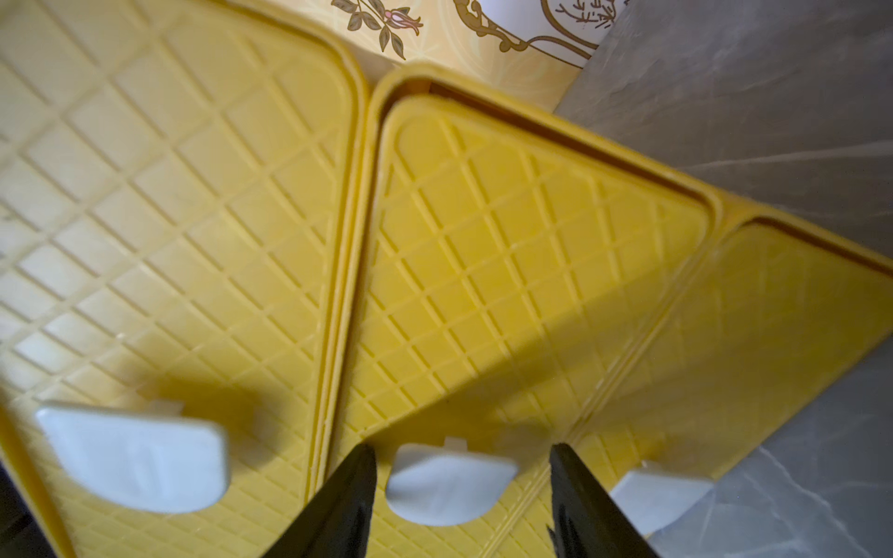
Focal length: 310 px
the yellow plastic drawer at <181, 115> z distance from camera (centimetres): 5.2
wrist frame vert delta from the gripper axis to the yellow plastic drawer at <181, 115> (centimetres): up 8.7
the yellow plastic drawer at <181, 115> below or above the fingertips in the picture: above
